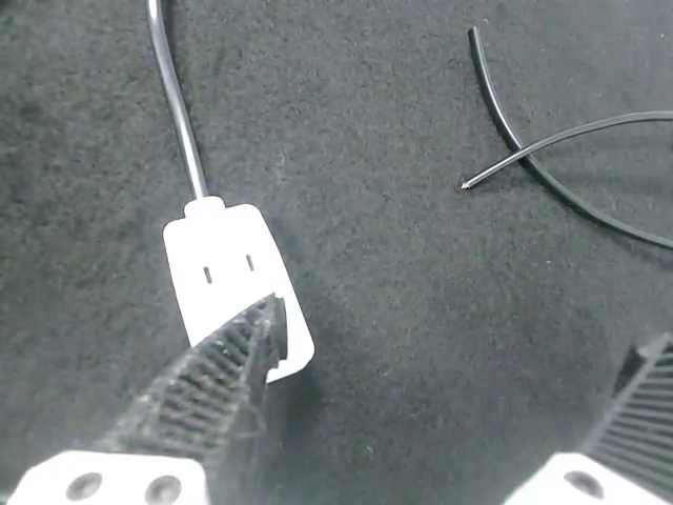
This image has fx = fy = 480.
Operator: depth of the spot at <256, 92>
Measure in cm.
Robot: 16.8 cm.
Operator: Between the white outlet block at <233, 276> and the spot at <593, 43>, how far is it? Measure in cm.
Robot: 19.5 cm.
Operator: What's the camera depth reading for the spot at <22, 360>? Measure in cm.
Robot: 12.9 cm.
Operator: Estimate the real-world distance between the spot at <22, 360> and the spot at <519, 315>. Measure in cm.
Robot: 15.5 cm.
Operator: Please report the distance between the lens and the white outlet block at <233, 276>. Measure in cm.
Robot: 12.7 cm.
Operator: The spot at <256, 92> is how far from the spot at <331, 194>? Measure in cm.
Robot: 4.5 cm.
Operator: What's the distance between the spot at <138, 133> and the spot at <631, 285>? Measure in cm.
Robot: 18.7 cm.
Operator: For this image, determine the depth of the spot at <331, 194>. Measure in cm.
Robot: 16.4 cm.
